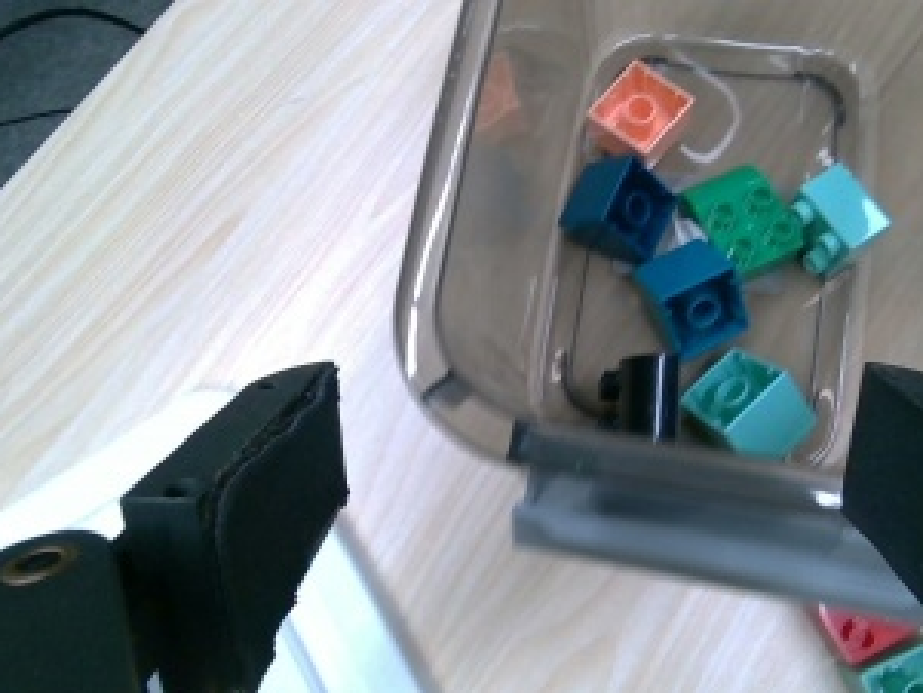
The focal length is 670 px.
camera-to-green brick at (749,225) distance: 10 in
